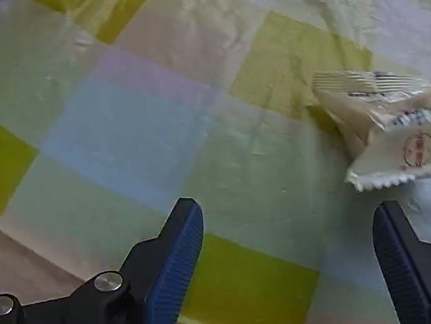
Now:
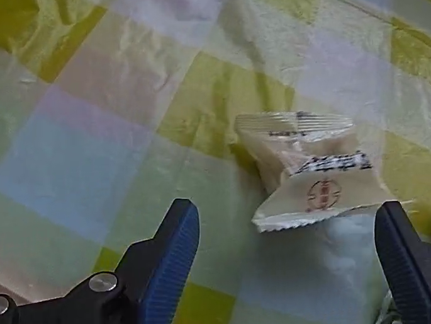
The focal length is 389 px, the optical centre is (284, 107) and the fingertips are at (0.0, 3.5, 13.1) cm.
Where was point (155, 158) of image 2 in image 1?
[226, 121]
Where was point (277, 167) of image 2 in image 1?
[363, 126]
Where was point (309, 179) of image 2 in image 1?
[404, 133]
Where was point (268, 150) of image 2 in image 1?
[352, 109]
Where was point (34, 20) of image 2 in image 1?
out of view
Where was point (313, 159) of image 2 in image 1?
[404, 113]
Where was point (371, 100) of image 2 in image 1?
out of view
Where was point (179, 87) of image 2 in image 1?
[251, 47]
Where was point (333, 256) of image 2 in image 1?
[421, 224]
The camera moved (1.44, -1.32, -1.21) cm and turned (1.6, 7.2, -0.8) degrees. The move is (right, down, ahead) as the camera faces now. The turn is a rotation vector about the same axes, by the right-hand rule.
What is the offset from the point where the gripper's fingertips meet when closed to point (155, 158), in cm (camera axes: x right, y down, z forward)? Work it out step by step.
Match in image 1: (226, 121)
Lens distortion: too large to triangulate
Depth: about 16.0 cm
Right of the camera: about -5.6 cm
Down from the camera: about 2.2 cm
Offset = (right, down, depth) - fingertips = (-5.6, 2.2, 16.0) - (0.0, 3.5, 13.1) = (-5.6, -1.3, 2.9) cm
If I closed now, would that point be between the fingertips? no
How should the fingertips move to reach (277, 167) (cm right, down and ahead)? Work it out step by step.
Match in image 1: (363, 126)
Lens distortion: small
With the camera's turn undone = (363, 126) rotated by (-1.6, -7.2, 0.8) degrees = (313, 137)
Parallax in x = 313 - 277 = 36 px
Pixels from centre = 313 - 284 = 29 px
Depth = (focal length * move right - pixels from centre * move ahead) / parallax = (389 * 1.44 - 29 * (-1.21)) / 36 = (560.16 - (-35.09)) / 36 = 595.25 / 36 = 16.5 cm
Right of the camera = (x - centre x) * depth / focal length = (277 - 284) * 16.5 / 389 = -0.3 cm
Down from the camera = (y - centre y) * depth / focal length = (167 - 107) * 16.5 / 389 = 2.5 cm
Offset = (right, down, depth) - fingertips = (-0.3, 2.5, 16.5) - (0.0, 3.5, 13.1) = (-0.3, -1.0, 3.4) cm
If I closed now, would that point be between the fingertips? no
